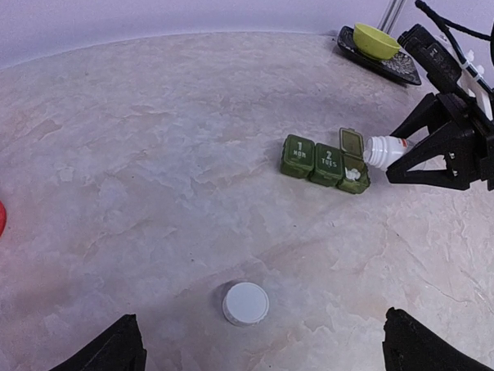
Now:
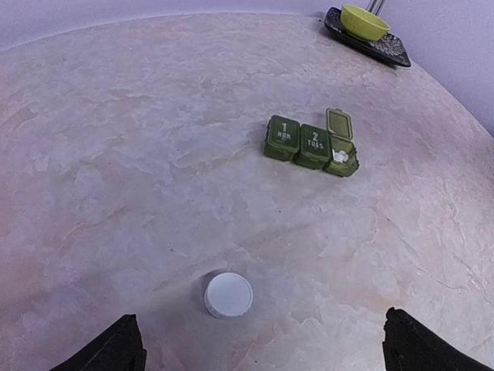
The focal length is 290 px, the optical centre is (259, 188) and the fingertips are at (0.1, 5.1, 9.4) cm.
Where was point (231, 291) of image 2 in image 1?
[249, 300]
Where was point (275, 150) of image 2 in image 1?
[290, 168]
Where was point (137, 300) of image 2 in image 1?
[159, 306]
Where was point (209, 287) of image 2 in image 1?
[228, 295]
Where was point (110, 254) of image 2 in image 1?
[134, 262]
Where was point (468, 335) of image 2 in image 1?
[474, 346]
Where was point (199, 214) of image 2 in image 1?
[219, 227]
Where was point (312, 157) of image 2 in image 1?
[326, 175]
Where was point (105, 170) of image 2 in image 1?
[129, 183]
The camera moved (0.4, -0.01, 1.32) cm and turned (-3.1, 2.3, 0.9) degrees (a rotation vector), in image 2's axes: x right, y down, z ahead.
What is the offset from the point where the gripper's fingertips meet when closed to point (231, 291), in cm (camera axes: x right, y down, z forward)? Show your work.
In image 1: (249, 300)
Lens distortion: small
Corrected for the turn = (249, 300) rotated by (3.1, -2.3, -0.9) degrees = (239, 283)
Disparity in x = 239 - 231 = 8 px, too small to triangulate
Depth by eye ≈ 17.1 cm
Right of the camera ≈ -1.7 cm
Down from the camera ≈ 6.3 cm
Offset = (right, down, depth) - fingertips = (-1.7, 6.3, 17.1) - (0.1, 5.1, 9.4) = (-1.8, 1.2, 7.7) cm
Between the fingers? no
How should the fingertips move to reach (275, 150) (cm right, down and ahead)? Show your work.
In image 1: (290, 168)
Lens distortion: small
Corrected for the turn = (290, 168) rotated by (3.1, -2.3, -0.9) degrees = (278, 152)
Disparity in x = 278 - 275 = 3 px, too small to triangulate
Depth by eye ≈ 24.8 cm
Right of the camera = (x - centre x) × depth / focal length = (275 - 259) × 24.8 / 290 = 1.4 cm
Down from the camera = (y - centre y) × depth / focal length = (150 - 188) × 24.8 / 290 = -3.2 cm
Offset = (right, down, depth) - fingertips = (1.4, -3.2, 24.8) - (0.1, 5.1, 9.4) = (1.3, -8.3, 15.4) cm
Between the fingers? no
